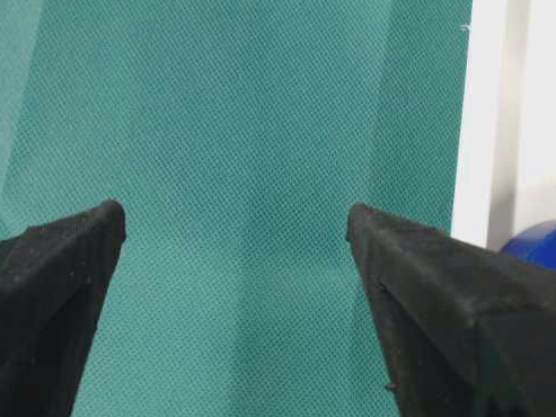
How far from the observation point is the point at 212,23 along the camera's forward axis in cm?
24.3

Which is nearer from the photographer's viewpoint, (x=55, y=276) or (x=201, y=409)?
(x=55, y=276)

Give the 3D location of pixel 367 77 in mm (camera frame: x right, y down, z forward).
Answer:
(31, -46, 254)

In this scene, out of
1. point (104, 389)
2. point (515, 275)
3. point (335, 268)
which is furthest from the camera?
point (335, 268)

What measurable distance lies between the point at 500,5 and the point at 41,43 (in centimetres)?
14.2

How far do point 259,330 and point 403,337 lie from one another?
0.113 m

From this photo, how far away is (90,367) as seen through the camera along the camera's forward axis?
223mm

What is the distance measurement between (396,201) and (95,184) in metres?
0.101

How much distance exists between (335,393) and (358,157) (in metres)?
0.079

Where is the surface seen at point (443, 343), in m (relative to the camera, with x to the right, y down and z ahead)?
(0.023, 0.018, 0.101)

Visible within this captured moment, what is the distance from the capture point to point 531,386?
0.264 ft

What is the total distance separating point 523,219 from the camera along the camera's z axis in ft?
0.858

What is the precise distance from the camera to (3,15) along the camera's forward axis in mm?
227

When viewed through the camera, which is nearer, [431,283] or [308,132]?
[431,283]

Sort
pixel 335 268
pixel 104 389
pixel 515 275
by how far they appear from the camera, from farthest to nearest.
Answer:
pixel 335 268
pixel 104 389
pixel 515 275

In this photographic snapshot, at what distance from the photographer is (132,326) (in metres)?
0.228

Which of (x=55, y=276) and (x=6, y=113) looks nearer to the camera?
(x=55, y=276)

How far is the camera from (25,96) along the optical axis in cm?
22.7

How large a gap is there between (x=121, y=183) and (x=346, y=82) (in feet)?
0.276

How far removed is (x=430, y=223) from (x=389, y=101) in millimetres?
44

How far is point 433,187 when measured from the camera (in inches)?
10.08

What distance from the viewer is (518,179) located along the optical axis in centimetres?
26.2

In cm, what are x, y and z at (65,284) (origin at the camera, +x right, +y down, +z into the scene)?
(-3.5, 1.3, 11.9)
